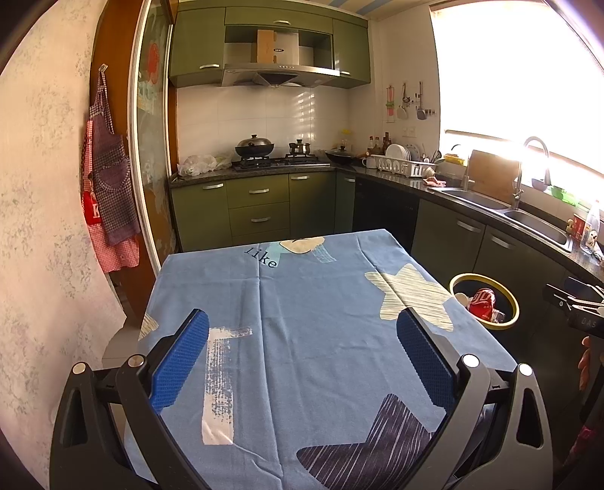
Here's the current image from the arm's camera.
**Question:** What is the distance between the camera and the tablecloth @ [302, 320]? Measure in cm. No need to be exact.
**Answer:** 38cm

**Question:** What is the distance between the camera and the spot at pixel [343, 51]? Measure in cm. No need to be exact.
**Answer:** 148cm

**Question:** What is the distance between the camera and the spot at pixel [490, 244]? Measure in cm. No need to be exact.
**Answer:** 70cm

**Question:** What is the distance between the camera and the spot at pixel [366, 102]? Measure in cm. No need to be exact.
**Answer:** 184cm

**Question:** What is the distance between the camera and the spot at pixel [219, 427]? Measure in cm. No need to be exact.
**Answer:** 20cm

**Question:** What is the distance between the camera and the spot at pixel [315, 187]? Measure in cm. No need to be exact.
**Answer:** 178cm

